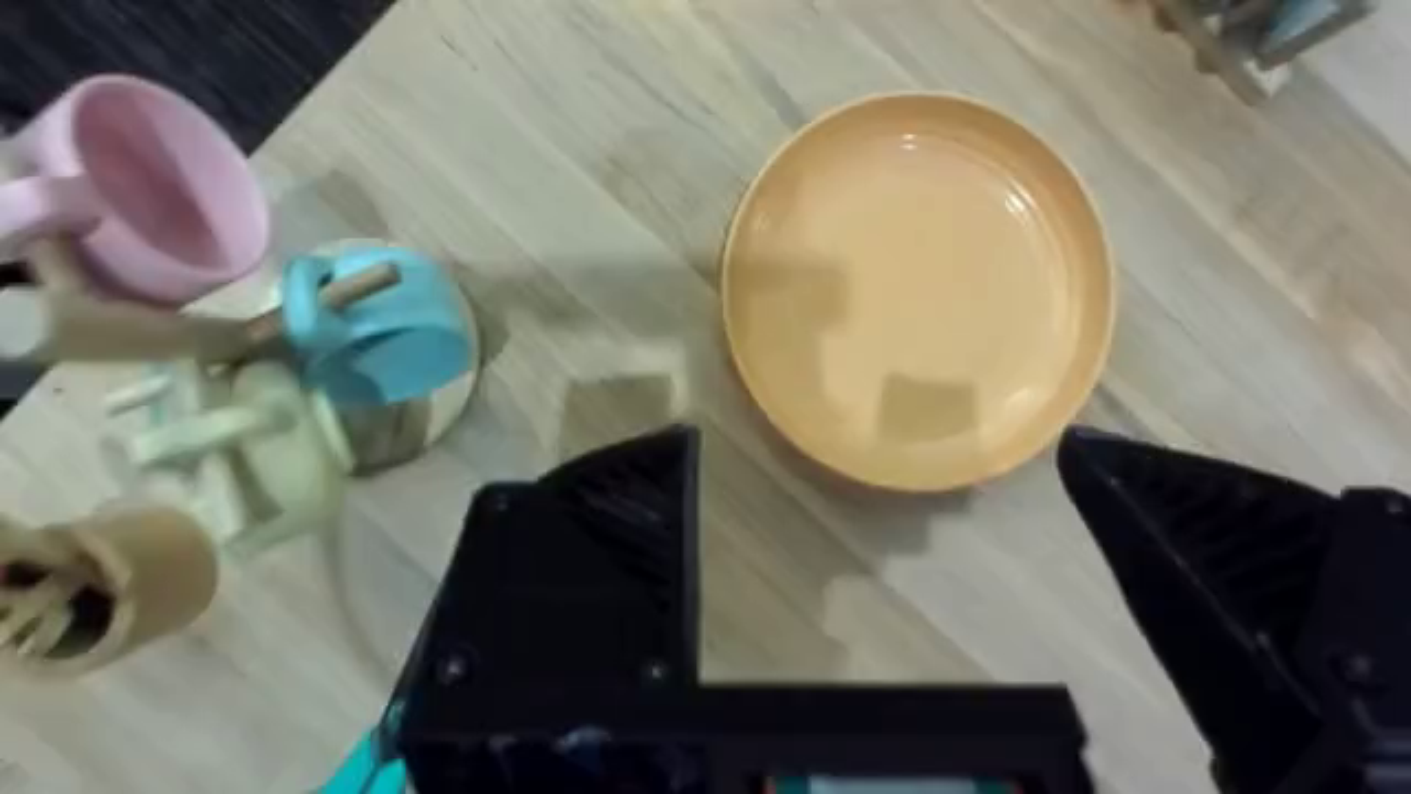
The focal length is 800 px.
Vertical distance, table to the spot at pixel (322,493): 0.134 m
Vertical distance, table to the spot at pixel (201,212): 0.144 m
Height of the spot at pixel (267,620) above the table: 0.000 m
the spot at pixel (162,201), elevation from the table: 0.153 m
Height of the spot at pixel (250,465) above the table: 0.149 m
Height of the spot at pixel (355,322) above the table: 0.123 m
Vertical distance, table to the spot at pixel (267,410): 0.150 m
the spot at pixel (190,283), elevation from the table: 0.157 m
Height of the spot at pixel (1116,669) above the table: 0.000 m
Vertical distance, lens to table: 0.373 m
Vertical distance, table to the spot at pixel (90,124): 0.171 m
